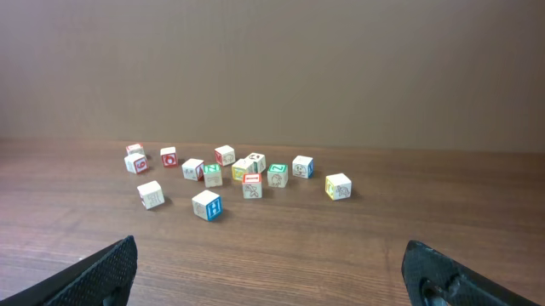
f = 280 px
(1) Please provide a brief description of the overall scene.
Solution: A number of small cubes with coloured faces and markings are scattered across a brown wooden surface. A plain greyish-beige wall or panel stands behind them. Two dark gripper fingers are visible at the lower left and lower right edges of the image.
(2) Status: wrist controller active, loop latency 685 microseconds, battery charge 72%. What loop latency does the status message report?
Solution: The reported loop latency is 685 microseconds.
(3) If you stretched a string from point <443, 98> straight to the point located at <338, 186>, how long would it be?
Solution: approx. 303 mm
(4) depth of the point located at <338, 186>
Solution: approx. 432 mm
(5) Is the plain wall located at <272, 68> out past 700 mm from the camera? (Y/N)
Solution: N
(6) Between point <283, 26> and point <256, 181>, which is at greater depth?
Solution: point <283, 26>
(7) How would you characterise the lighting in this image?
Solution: Dim and fairly even
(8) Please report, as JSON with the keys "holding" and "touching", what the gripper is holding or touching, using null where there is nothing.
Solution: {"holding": null, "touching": null}
